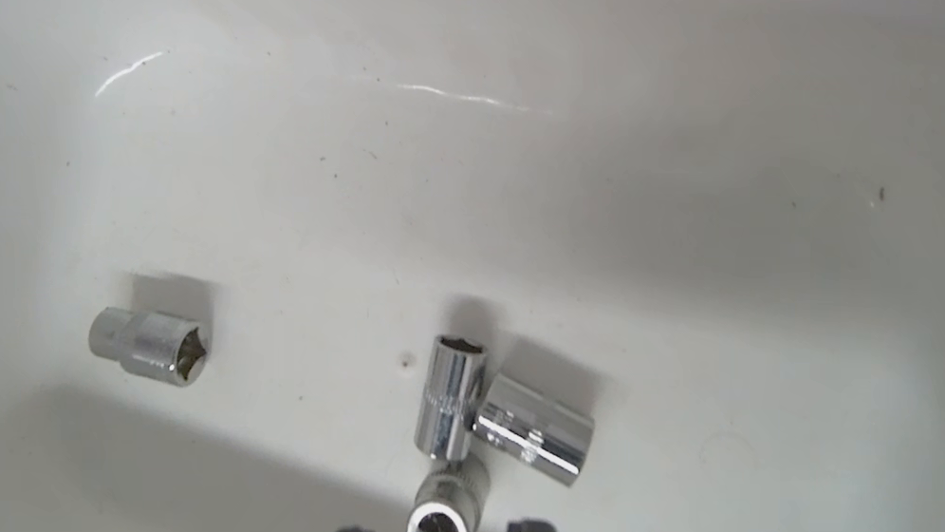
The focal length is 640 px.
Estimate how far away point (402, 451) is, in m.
0.165
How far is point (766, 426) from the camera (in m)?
0.144
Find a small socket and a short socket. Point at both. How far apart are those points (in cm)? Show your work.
Small socket: pixel (156, 342), depth ≈ 16.9 cm
Short socket: pixel (453, 378), depth ≈ 15.1 cm
Offset in the image plane ≈ 7.7 cm
Depth offset = 16.9 - 15.1 = 1.8 cm
Total distance = sqrt(offset in the image plane^2 + depth offset^2) = sqrt(7.7^2 + 1.8^2) = 7.9 cm
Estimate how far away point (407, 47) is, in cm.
15.9
